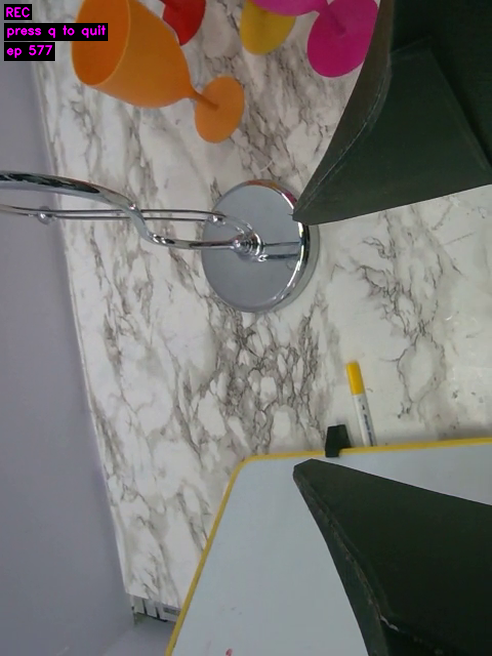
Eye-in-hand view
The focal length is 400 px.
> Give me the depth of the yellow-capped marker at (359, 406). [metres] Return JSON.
{"result_m": 0.391}
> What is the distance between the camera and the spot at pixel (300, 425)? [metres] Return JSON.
{"result_m": 0.438}
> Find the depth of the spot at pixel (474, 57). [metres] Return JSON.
{"result_m": 0.063}
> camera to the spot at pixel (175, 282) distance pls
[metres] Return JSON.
{"result_m": 0.534}
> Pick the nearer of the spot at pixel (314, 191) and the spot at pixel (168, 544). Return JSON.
{"result": "spot at pixel (314, 191)"}
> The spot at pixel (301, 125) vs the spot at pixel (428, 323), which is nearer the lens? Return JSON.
{"result": "spot at pixel (428, 323)"}
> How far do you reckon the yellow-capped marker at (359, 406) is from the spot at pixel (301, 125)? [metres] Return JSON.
{"result_m": 0.295}
